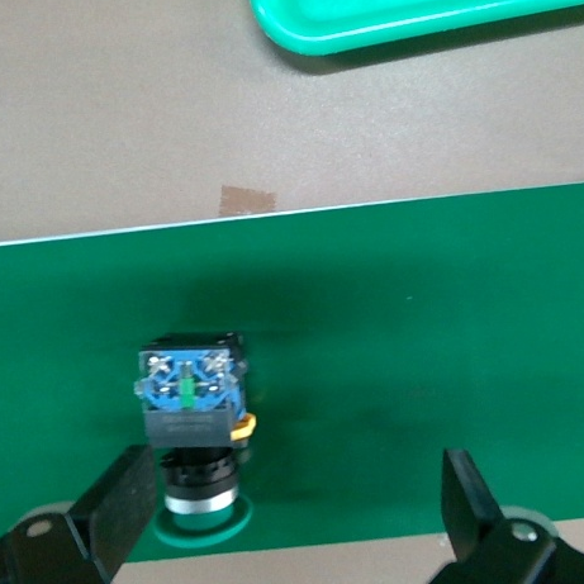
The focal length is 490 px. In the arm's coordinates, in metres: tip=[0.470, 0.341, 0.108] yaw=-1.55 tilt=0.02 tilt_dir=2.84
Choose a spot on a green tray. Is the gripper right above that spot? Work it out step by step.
Green tray: pixel (313, 14)
Spot straight below the gripper: (309, 409)
Error right in the image ≈ 0.003 m
Error up in the image ≈ 0.182 m
Image right, in the arm's axes = (cos(yaw), sin(yaw)) = (cos(-1.55), sin(-1.55)) = (0.021, -1.000)
Image up, in the arm's axes = (-sin(yaw), cos(yaw)) = (1.000, 0.021)
Move = error right * image right + error up * image up = 0.003 * (0.021, -1.000) + 0.182 * (1.000, 0.021) = (0.182, 0.001) m
Target = tip + move = (0.470, 0.341) + (0.182, 0.001) = (0.652, 0.342) m
Distance to move = sqrt(0.182^2 + 0.001^2) = 0.182 m
Lined up (within 0.02 m)? 0.182 >= 0.02, so no
